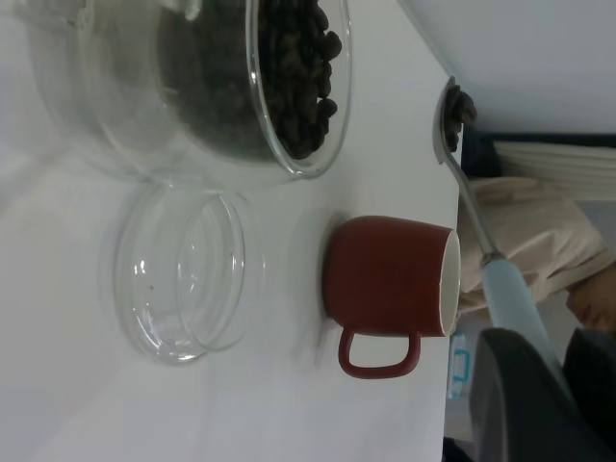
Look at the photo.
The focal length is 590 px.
Of the two, the spot at (372, 61) and the spot at (205, 83), which is closest to the camera? Answer in JSON.
Answer:
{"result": "spot at (205, 83)"}
Camera distance of the spot at (330, 45)? In inches, please. Answer in JSON.
Answer:
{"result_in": 8.9}
Looking at this photo, what's the depth of the spot at (283, 77)? In inches, please. Answer in JSON.
Answer:
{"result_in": 8.0}
What's the camera depth reading for the spot at (594, 239)? In inches, please. Answer in JSON.
Answer:
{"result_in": 47.6}
Find the depth of the spot at (465, 115). In inches, please. Answer in JSON.
Answer:
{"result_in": 32.5}
